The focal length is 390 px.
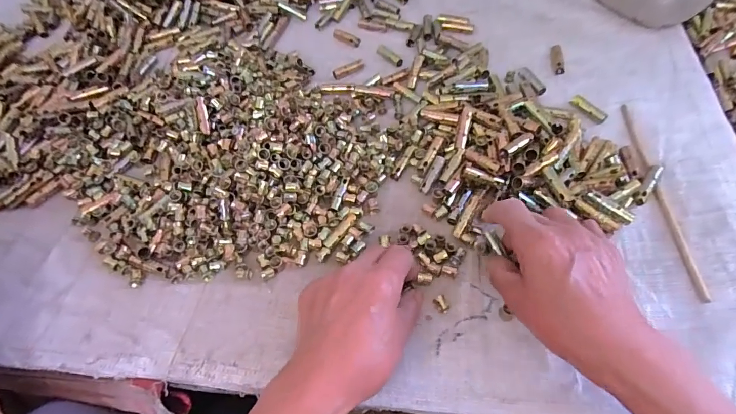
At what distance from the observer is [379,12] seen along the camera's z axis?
0.552 metres

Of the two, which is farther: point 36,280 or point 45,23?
point 45,23

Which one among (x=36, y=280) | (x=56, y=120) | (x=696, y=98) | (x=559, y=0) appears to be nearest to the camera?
(x=36, y=280)

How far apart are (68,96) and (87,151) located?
96 millimetres

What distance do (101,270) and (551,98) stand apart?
49.1 centimetres

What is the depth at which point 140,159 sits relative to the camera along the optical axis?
1.418 ft

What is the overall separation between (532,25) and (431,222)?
12.87 inches

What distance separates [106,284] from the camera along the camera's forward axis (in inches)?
13.95

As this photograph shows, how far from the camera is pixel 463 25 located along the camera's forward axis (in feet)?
1.689

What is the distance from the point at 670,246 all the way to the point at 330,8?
49.9cm

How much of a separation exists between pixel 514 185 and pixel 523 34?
256 mm

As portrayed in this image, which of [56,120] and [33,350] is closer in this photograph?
[33,350]

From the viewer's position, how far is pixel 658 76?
43.8 centimetres

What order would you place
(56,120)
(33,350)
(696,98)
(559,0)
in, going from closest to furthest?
(33,350), (696,98), (56,120), (559,0)

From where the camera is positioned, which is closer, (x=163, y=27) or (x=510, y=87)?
(x=510, y=87)

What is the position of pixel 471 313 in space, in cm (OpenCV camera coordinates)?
(8.3, 8.6, 31.8)

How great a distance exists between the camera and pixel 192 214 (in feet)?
1.242

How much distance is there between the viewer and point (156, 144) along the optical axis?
437 mm

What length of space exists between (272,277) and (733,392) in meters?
0.348

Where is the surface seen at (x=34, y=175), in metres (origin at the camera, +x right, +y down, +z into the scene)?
(-0.364, -0.034, 0.429)

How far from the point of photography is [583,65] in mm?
462

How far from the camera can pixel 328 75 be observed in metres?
0.501

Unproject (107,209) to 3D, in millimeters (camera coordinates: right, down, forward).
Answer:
(-264, 3, 398)
